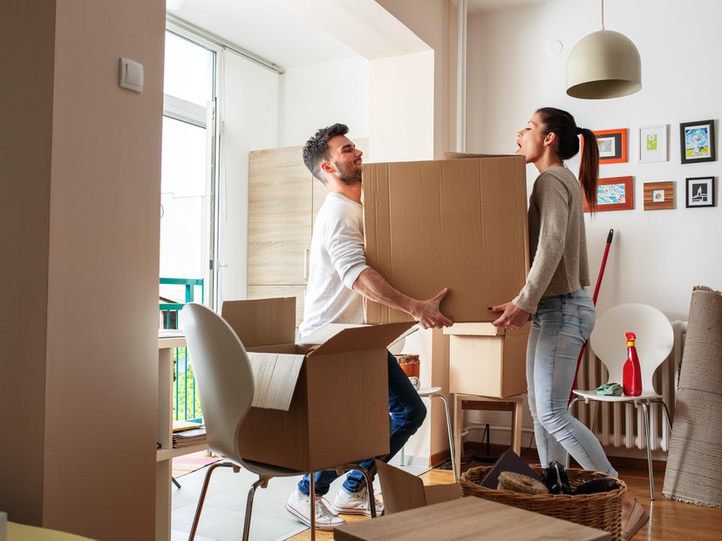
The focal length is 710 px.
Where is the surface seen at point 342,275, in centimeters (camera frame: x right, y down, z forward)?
(-5, 2, 206)

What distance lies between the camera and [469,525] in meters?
1.07

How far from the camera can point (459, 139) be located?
3.90 meters

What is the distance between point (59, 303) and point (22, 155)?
1.14 ft

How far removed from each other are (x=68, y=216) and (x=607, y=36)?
82.1 inches

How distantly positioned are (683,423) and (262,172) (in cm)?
313

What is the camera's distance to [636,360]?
10.7 feet

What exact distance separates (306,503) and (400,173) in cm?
135

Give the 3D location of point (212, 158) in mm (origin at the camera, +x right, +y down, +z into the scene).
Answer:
(-1010, -758, 4824)

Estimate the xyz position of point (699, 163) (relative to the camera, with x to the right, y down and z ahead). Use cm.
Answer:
(171, -54, 357)

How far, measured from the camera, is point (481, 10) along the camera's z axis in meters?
4.15

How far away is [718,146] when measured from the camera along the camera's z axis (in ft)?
11.6

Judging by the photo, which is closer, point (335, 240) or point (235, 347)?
point (235, 347)

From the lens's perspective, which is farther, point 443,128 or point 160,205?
point 443,128

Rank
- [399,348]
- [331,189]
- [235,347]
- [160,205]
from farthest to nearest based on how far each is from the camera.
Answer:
[399,348] > [331,189] > [160,205] > [235,347]

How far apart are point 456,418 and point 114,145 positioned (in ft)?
7.68

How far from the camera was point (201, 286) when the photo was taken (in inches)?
189

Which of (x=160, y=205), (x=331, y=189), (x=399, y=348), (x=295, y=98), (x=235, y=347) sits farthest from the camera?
(x=295, y=98)

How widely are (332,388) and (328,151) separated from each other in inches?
40.9

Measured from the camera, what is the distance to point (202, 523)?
8.71 ft

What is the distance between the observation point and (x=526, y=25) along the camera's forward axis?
13.3 feet

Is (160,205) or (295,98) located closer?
(160,205)

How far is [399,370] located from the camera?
2388 mm
